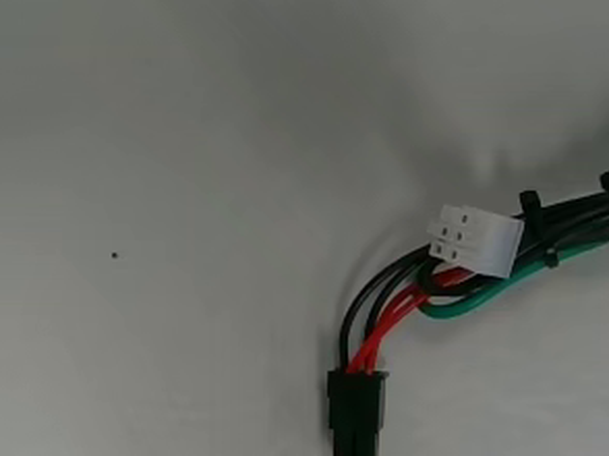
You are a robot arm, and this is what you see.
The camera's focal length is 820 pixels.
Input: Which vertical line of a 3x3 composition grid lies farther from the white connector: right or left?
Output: left
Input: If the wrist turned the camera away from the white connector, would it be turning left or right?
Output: left
